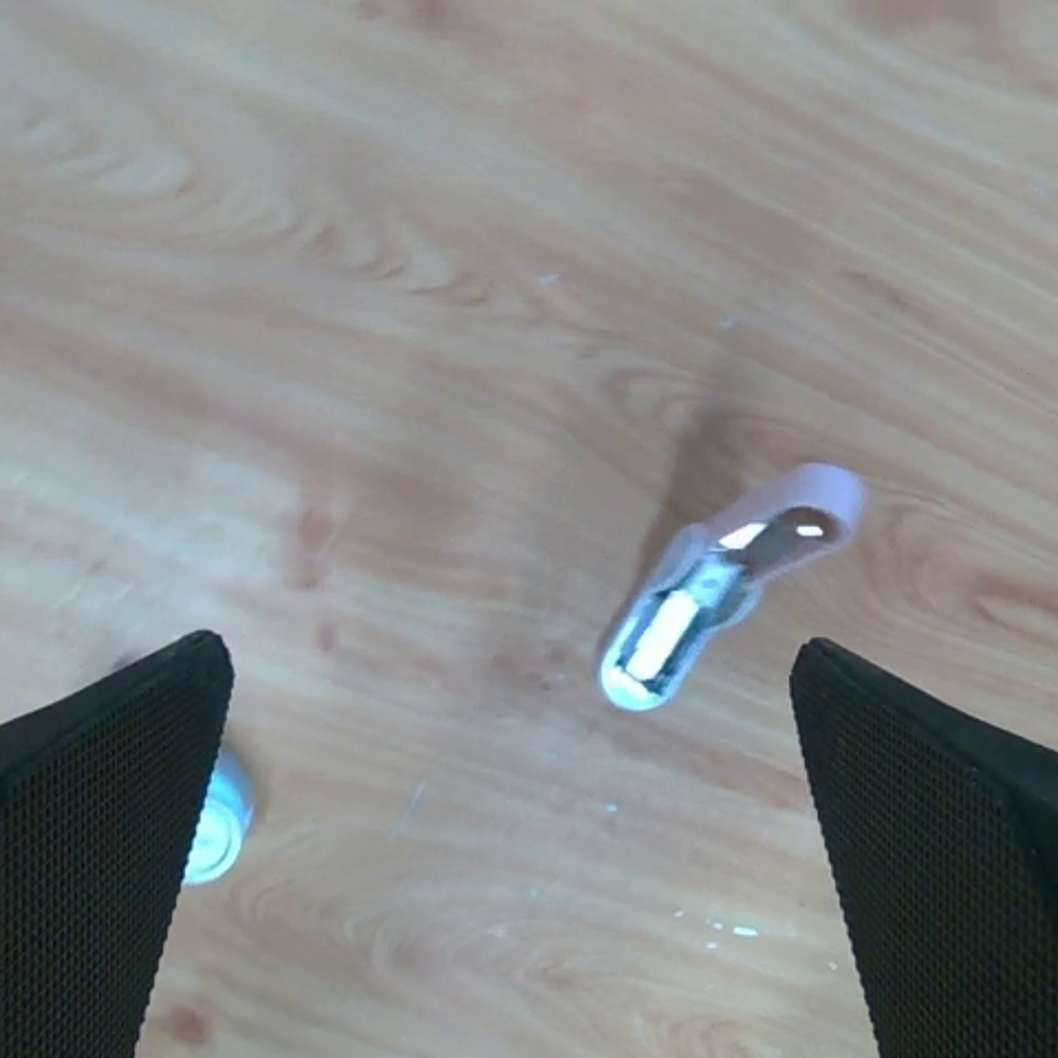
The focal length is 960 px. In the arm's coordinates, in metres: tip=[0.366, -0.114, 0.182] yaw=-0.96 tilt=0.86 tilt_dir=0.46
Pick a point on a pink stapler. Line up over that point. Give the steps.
Pink stapler: pixel (783, 527)
Going straight down, the gripper lands at: (425, 577)
Gap right in the image ≈ 0.101 m
Gap up in the image ≈ 0.019 m
Image right, in the arm's axes = (cos(yaw), sin(yaw)) = (cos(-0.96), sin(-0.96)) = (0.574, -0.819)
Image up, in the arm's axes = (-sin(yaw), cos(yaw)) = (0.819, 0.574)
Move = gap right * image right + gap up * image up = 0.101 * (0.574, -0.819) + 0.019 * (0.819, 0.574) = (0.074, -0.072) m
New position = tip + move = (0.366, -0.114) + (0.074, -0.072) = (0.440, -0.186) m
Distance to move = sqrt(0.074^2 + (-0.072)^2) = 0.103 m
Lined up to begin with (within 0.02 m)? 0.103 >= 0.02, so no
